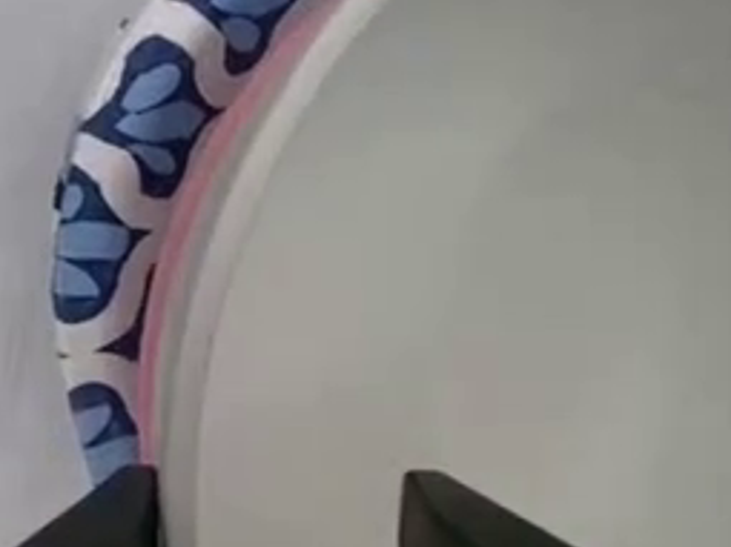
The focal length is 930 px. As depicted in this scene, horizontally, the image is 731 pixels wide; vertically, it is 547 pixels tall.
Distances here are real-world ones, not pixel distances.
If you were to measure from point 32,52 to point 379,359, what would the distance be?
0.106 m

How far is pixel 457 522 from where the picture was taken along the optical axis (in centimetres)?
8.8

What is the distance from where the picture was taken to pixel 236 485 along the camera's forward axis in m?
0.122

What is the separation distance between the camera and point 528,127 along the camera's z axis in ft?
0.463

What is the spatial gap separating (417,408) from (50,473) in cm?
9.4

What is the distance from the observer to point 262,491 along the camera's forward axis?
0.126 m

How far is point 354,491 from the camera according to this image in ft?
0.449

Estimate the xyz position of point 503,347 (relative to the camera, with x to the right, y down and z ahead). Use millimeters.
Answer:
(21, 12, 151)

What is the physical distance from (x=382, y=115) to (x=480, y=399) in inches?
1.95

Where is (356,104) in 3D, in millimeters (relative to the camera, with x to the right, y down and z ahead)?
(-2, -21, 122)

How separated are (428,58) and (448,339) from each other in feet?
0.144

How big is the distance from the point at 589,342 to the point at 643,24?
1.87 inches

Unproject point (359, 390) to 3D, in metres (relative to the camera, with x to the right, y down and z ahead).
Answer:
(-0.001, 0.017, 0.138)

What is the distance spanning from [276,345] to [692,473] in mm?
73

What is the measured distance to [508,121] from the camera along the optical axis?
0.457ft

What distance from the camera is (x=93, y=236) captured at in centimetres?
12.3

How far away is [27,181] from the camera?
0.630ft

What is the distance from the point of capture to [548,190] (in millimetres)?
147
